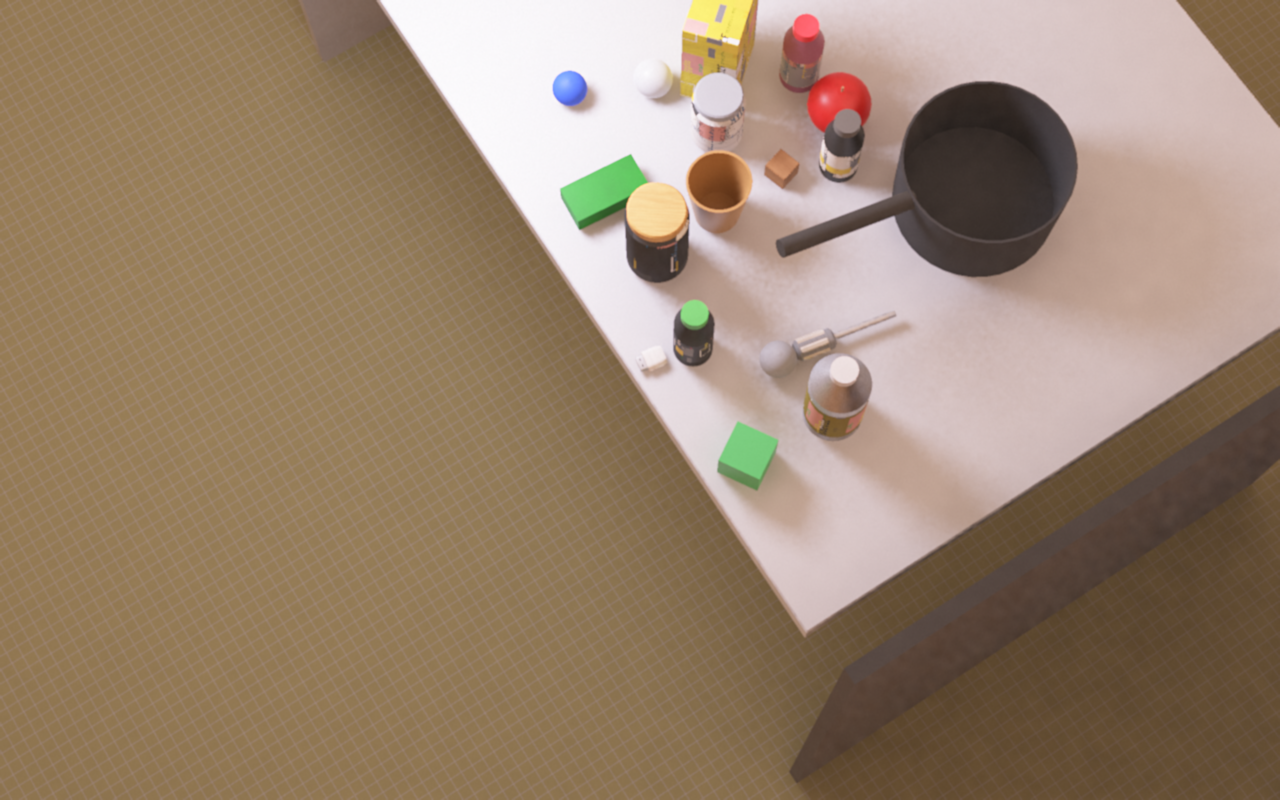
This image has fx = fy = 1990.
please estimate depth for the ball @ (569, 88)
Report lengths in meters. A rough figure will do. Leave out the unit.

2.4

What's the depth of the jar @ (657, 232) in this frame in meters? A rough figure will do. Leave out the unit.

2.2

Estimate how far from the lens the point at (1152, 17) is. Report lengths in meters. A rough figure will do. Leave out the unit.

2.4

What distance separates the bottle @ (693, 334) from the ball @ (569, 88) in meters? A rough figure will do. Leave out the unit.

0.4

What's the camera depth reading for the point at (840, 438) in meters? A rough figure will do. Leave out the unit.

2.3

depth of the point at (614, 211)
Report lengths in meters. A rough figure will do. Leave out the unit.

2.3

